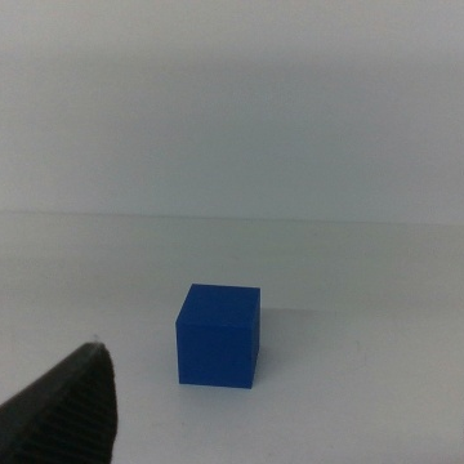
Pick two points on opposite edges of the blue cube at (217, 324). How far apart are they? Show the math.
True span ~ 6.8 cm
Edge pixels: (214, 385), (220, 286)
Span in the image = sqrt((220 - 214)**2 + (385 - 286)**2) = 99 px
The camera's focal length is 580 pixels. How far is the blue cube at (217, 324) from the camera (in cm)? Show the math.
Depth = focal length * true span / span in the image = 580 * 6.8 / 99 = 39.8 cm
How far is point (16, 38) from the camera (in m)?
0.590
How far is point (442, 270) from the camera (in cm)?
55.7
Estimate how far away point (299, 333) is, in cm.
45.7
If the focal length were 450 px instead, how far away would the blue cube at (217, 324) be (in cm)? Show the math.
Depth = focal length * true span / span in the image = 450 * 6.8 / 99 = 30.9 cm
